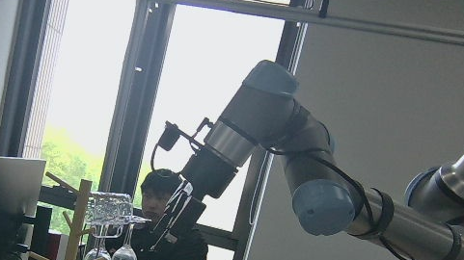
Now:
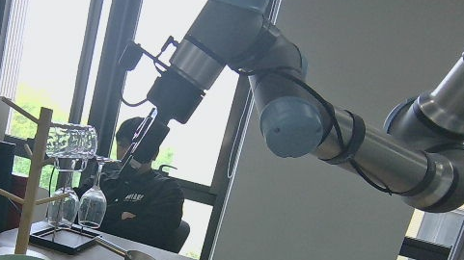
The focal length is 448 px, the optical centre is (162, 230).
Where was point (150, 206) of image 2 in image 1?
[175, 257]
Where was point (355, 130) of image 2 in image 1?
[384, 208]
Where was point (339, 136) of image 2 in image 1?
[369, 214]
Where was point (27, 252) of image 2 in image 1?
out of view
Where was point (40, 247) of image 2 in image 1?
out of view
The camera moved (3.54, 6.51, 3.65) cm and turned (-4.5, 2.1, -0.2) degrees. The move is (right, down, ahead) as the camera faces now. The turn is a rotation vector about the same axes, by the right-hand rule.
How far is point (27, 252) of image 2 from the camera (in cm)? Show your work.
Match in image 1: out of view, so can't triangulate
Depth: about 103.1 cm
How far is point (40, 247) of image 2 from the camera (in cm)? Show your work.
Match in image 1: out of view, so can't triangulate
Depth: about 114.5 cm
